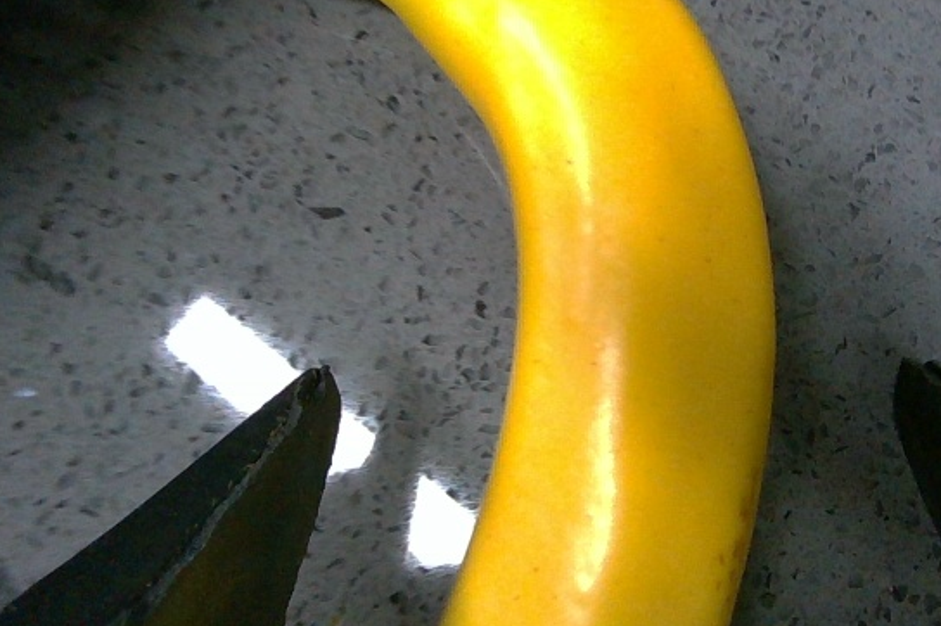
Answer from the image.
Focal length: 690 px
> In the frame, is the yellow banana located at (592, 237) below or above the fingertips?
above
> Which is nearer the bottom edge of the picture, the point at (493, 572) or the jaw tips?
the point at (493, 572)
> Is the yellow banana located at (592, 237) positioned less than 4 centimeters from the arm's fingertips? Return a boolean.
true
